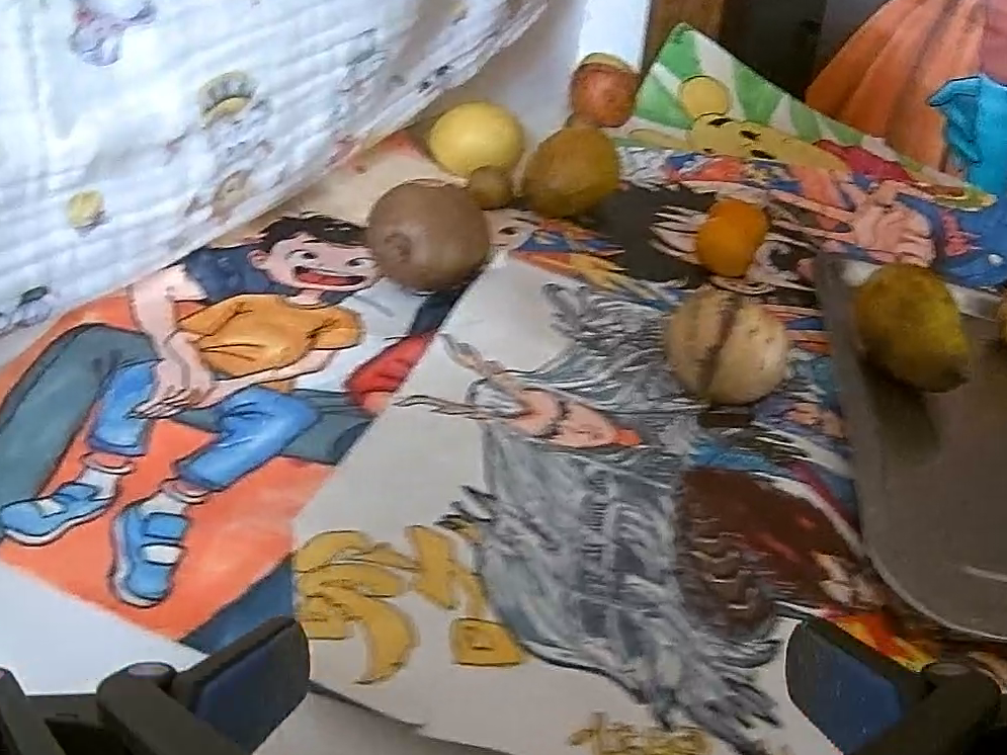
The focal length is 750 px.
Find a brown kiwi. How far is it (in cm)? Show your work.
Location: (426, 231)
Endpoints: (367, 235), (489, 235)
Apparent span = 489 − 367 = 122 px
True span ≈ 5.5 cm
Distance from the camera = focal length × true span ÷ apparent span = 750 × 5.5 ÷ 122 = 33.8 cm
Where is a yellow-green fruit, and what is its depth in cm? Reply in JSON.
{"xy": [909, 327], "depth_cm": 31.2}
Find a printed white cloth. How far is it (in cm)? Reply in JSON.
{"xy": [61, 7], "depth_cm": 17.5}
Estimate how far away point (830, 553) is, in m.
0.221
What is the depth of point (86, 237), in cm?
22.9
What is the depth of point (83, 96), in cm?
19.9
